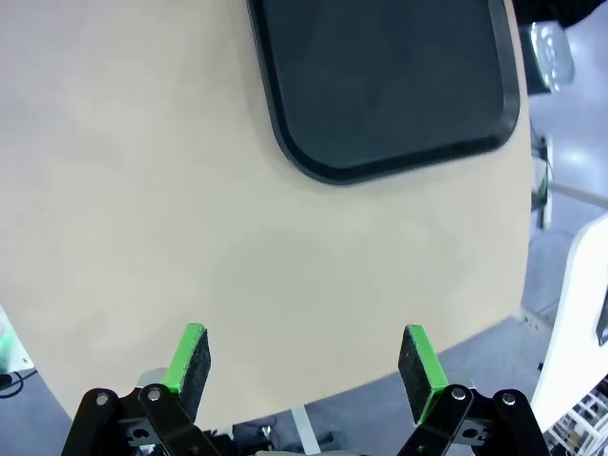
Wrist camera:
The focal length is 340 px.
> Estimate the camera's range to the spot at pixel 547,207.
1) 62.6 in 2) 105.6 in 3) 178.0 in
1
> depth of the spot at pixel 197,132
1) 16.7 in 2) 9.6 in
2
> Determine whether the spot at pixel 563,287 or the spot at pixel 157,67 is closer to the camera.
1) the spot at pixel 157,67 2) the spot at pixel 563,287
1
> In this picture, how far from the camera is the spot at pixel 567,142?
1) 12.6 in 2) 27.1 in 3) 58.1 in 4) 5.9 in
3
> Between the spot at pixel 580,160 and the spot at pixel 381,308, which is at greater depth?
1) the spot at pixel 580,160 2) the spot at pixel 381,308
1
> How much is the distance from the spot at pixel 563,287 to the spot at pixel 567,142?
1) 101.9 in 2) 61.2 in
2
